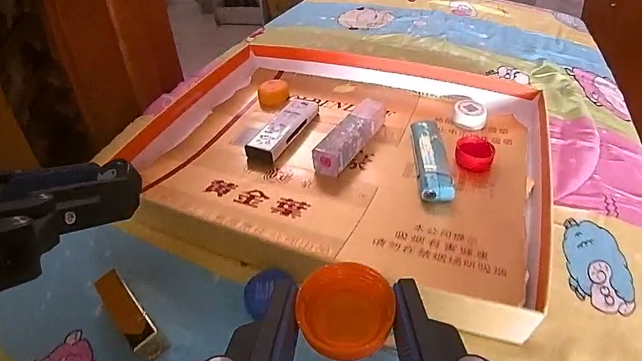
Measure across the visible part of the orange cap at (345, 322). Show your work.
True size: about 2.9 cm
Edges: (345, 262), (345, 360)
Apparent size = 360 - 262 = 98 px
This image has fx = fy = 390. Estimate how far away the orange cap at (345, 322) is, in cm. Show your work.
Distance from the camera = focal length * true size / apparent size = 390 * 2.9 / 98 = 11.5 cm
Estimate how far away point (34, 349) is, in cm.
17.7
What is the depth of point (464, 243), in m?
0.225
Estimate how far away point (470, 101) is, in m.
0.329
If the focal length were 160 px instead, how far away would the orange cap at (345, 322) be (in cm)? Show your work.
Distance from the camera = focal length * true size / apparent size = 160 * 2.9 / 98 = 4.7 cm
